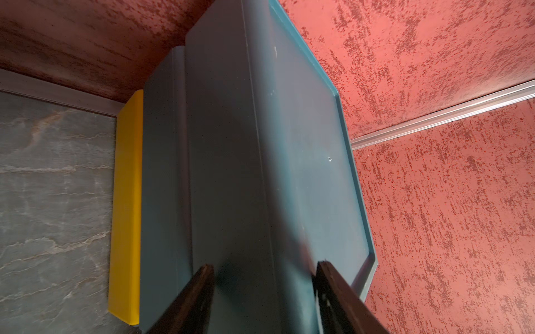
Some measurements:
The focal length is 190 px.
### To center the gripper on the yellow strip, go left or right?
left

### The yellow strip: how far above or below the gripper axis, as the wrist camera sees it? Measure in mm.
78 down

### how far till the fingertips are even with the yellow strip
Measure in mm. Just the number.
35

